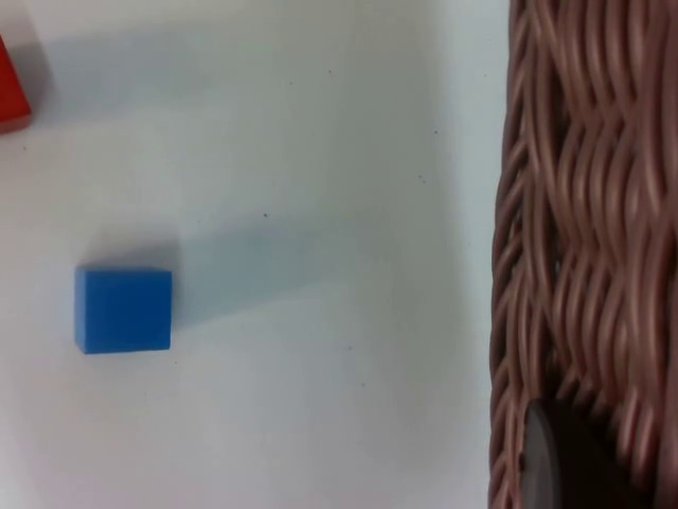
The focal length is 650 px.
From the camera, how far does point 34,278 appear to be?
23.7 cm

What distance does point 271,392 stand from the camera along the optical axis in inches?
11.06

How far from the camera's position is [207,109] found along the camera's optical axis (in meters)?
0.266

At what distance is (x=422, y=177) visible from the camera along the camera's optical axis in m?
0.315

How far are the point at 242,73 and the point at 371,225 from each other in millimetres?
88

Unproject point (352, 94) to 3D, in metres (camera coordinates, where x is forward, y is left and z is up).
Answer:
(0.297, -0.004, 0.078)

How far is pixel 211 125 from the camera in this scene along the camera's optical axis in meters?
0.267

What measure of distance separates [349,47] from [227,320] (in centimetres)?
13.4

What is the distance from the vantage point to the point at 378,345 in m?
0.306

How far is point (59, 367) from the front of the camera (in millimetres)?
241

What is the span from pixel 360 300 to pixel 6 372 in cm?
14.6

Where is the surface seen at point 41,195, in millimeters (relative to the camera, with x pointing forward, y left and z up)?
(238, 109, 26)

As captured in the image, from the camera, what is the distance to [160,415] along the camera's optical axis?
25.9 cm

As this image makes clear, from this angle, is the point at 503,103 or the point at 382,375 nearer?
the point at 382,375

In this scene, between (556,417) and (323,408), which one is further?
(323,408)

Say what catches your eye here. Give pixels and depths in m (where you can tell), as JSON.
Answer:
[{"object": "red block", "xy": [12, 97], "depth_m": 0.208}, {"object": "blue cube", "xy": [123, 310], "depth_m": 0.225}, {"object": "woven wall", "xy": [572, 212]}]

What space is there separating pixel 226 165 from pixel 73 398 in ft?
0.353

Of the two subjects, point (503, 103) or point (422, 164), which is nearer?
point (422, 164)
